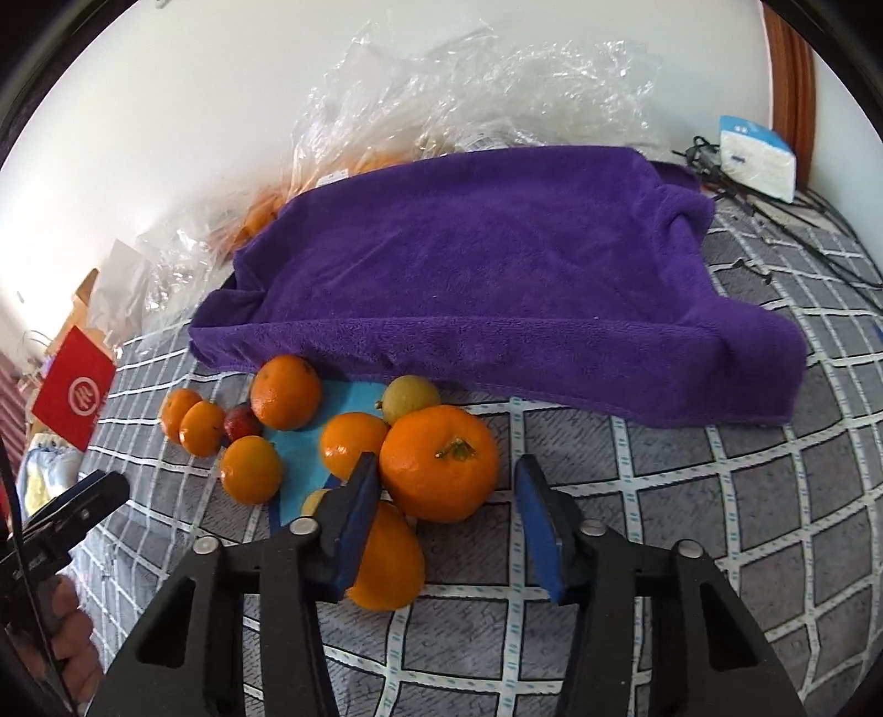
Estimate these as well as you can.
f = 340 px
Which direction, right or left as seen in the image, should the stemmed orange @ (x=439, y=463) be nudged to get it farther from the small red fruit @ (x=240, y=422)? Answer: right
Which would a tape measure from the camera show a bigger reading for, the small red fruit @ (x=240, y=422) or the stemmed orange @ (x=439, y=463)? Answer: the small red fruit
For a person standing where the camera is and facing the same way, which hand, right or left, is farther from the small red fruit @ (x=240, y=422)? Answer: right
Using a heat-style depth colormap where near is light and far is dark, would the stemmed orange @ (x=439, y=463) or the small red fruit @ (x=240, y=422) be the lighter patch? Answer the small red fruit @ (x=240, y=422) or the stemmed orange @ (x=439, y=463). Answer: the stemmed orange
